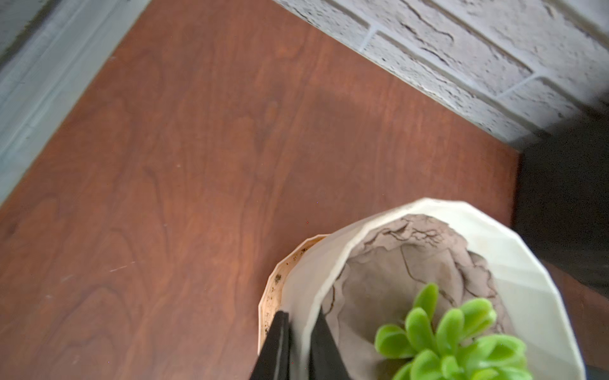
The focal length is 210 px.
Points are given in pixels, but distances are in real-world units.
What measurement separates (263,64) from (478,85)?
0.905ft

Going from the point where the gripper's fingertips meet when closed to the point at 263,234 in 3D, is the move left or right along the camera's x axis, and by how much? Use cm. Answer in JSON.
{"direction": "left", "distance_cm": 3.5}

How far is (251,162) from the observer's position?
0.216 metres

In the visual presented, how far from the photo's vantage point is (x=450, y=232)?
112 millimetres

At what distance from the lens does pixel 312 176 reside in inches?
9.08

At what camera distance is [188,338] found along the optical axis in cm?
17.5

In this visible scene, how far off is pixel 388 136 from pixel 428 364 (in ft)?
0.752

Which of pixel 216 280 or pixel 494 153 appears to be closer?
pixel 216 280

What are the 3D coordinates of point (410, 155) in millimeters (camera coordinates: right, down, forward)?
(140, -48, 270)

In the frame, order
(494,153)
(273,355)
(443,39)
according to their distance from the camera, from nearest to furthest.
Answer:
(273,355) → (443,39) → (494,153)

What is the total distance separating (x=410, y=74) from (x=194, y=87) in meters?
0.277

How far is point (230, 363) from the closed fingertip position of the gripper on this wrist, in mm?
130

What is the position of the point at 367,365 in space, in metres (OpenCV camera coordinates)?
(0.031, 0.071, 0.096)

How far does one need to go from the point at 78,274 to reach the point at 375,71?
1.186 feet

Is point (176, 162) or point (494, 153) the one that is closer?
point (176, 162)

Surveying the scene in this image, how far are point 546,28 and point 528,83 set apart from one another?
2.49 inches

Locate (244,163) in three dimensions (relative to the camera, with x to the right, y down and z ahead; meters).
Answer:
(-0.055, -0.031, 0.214)

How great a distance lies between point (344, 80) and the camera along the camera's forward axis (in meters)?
0.267

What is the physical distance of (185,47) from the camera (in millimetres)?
219

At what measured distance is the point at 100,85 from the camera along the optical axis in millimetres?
191

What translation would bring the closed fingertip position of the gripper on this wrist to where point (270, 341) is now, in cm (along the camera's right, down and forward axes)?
(-1.0, -0.3, -2.0)

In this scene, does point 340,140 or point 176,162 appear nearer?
point 176,162

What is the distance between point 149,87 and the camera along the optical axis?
20.3 cm

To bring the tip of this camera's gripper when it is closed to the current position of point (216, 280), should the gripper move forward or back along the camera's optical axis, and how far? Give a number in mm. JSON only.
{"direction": "forward", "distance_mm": 93}

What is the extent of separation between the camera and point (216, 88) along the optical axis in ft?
0.726

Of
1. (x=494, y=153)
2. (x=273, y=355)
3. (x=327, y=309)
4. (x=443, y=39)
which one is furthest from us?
(x=494, y=153)

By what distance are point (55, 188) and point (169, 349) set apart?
0.150 m
